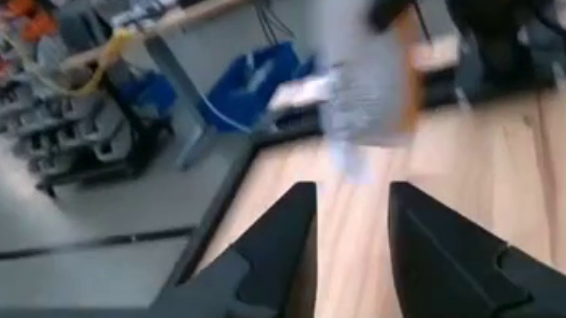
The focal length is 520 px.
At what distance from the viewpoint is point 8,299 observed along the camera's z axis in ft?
8.977

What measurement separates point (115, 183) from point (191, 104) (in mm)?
672

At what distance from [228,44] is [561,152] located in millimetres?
3464

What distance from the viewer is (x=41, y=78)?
2.713 metres

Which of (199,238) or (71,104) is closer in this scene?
(199,238)

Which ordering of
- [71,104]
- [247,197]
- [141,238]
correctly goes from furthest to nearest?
[71,104], [141,238], [247,197]

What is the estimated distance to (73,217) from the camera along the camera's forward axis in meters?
3.127

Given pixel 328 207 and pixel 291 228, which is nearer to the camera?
pixel 291 228

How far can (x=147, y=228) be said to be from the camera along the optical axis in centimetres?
259.0

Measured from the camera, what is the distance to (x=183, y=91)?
303.4cm

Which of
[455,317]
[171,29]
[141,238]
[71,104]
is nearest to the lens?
[455,317]

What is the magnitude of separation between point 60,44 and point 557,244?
2.765 meters

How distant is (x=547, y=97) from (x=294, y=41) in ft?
8.866

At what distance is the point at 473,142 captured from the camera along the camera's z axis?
555mm

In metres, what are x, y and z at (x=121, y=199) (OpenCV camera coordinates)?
(-0.904, 0.222, 3.002)

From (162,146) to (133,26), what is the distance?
101.2cm

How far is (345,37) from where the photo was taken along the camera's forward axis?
171mm

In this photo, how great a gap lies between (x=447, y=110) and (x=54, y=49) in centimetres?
255.2

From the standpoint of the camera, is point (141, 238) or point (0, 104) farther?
point (0, 104)

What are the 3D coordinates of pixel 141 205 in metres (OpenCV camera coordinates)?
(-0.743, 0.241, 2.806)

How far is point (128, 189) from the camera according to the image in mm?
3051

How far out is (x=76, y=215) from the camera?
3.122 metres

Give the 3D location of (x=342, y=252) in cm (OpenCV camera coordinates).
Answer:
(6.0, 9.3, 52.9)
